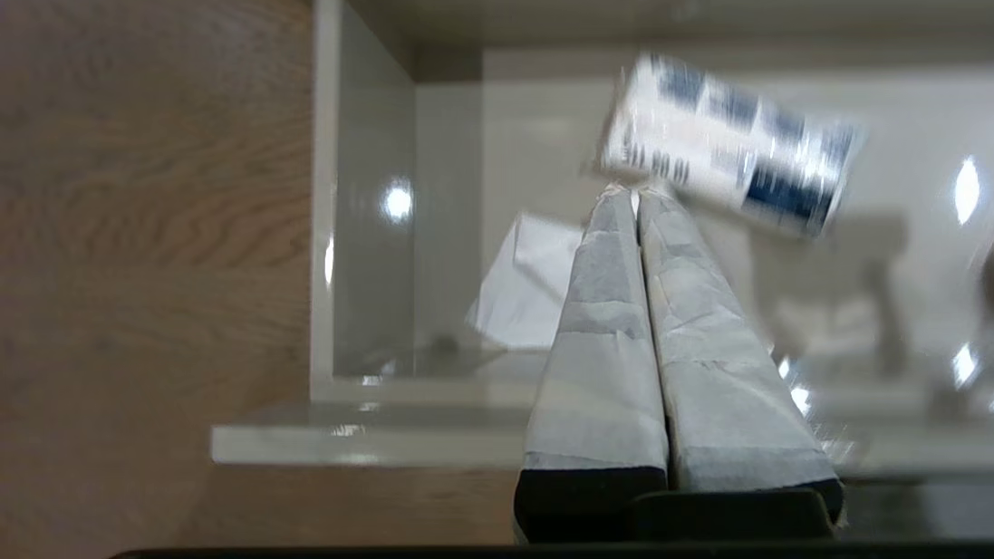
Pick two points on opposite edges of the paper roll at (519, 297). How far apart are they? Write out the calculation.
True span ~ 11.5 cm
Edge pixels: (504, 347), (545, 217)
Span in pixels = sqrt((545 - 504)**2 + (347 - 217)**2) = 136 px
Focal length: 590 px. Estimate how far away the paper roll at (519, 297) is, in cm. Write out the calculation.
Depth = focal length * true span / span in pixels = 590 * 11.5 / 136 = 49.9 cm
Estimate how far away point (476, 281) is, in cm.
51.3
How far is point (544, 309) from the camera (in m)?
0.498
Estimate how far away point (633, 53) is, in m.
0.519
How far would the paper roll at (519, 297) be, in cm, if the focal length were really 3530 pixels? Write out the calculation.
Depth = focal length * true span / span in pixels = 3530 * 11.5 / 136 = 298.5 cm
